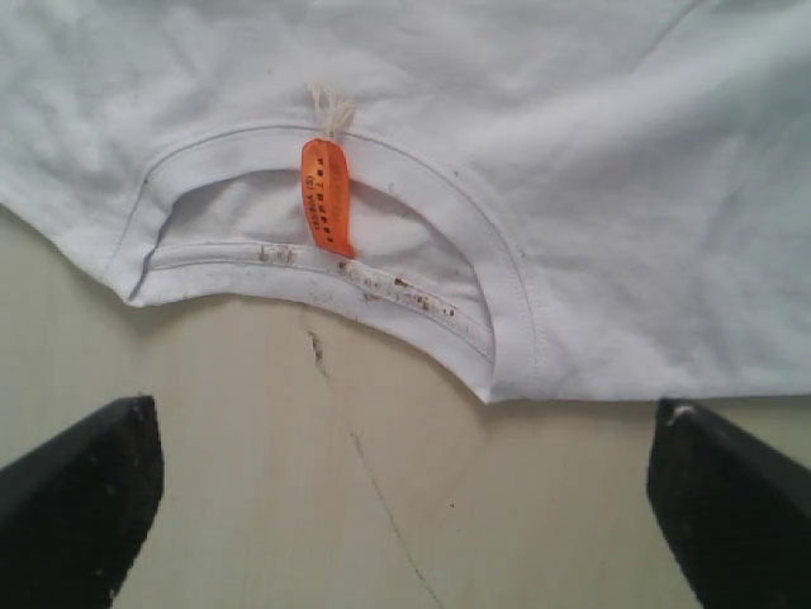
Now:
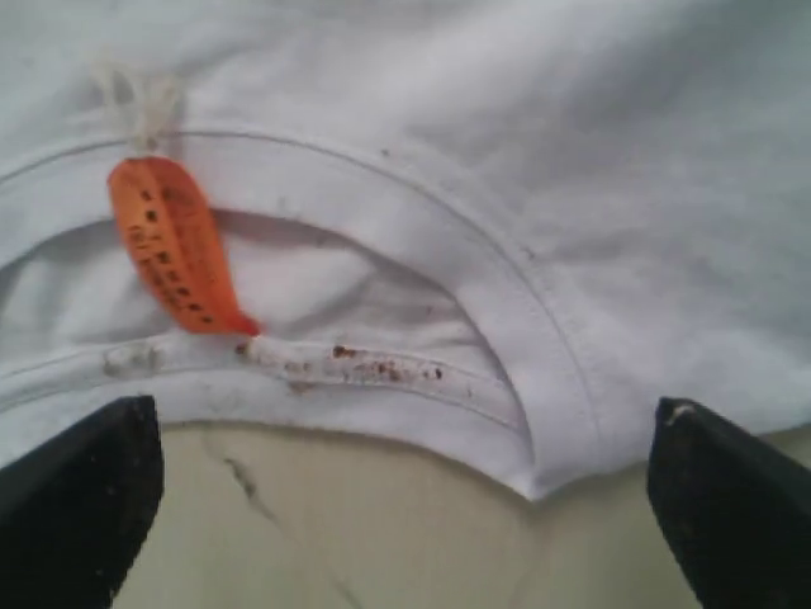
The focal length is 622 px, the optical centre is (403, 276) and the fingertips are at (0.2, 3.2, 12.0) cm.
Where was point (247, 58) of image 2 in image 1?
[393, 101]
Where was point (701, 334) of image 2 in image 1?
[612, 329]
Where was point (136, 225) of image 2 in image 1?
[310, 175]
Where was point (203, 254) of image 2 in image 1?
[338, 203]
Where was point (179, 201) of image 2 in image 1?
[334, 169]
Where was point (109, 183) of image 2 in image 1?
[303, 149]
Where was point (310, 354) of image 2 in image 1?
[381, 278]
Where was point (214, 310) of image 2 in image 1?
[335, 236]
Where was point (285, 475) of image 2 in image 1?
[343, 351]
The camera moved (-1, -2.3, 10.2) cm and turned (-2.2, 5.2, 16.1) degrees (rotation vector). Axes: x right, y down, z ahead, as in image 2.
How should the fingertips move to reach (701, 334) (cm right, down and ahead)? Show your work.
Same point in image 1: (612, 329)
Lens distortion: small
With the camera's turn undone = (612, 329) rotated by (2.2, -5.2, -16.1) degrees = (554, 254)
Disparity in x = 554 - 701 = -147 px
Pixels from centre = 554 - 403 = 151 px
Depth = (focal length * move right - pixels from centre * move ahead) / disparity = (622 * (-1) - 151 * 10.2) / (-147) = (-622 - 1540.2) / (-147) = -2162.2 / (-147) = 14.7 cm
Right of the camera = (x - centre x) * depth / focal length = (701 - 403) * 14.7 / 622 = 7.0 cm
Down from the camera = (y - centre y) * depth / focal length = (334 - 276) * 14.7 / 622 = 1.4 cm
Offset = (right, down, depth) - fingertips = (7.0, 1.4, 14.7) - (0.2, 3.2, 12.0) = (6.8, -1.8, 2.7) cm
If I closed now, would that point be between the fingertips? no
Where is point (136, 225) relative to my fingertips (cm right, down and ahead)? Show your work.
Same point in image 1: (310, 175)
Lens distortion: small
With the camera's turn undone = (310, 175) rotated by (2.2, -5.2, -16.1) degrees = (223, 187)
Disparity in x = 223 - 136 = 87 px
Pixels from centre = 223 - 403 = -180 px
Depth = (focal length * move right - pixels from centre * move ahead) / disparity = (622 * (-1) - (-180) * 10.2) / 87 = (-622 - (-1836)) / 87 = 1214 / 87 = 14.0 cm
Right of the camera = (x - centre x) * depth / focal length = (136 - 403) * 14.0 / 622 = -6.0 cm
Down from the camera = (y - centre y) * depth / focal length = (225 - 276) * 14.0 / 622 = -1.1 cm
Offset = (right, down, depth) - fingertips = (-6.0, -1.1, 14.0) - (0.2, 3.2, 12.0) = (-6.2, -4.3, 2.0) cm
If I closed now, would that point be between the fingertips? no
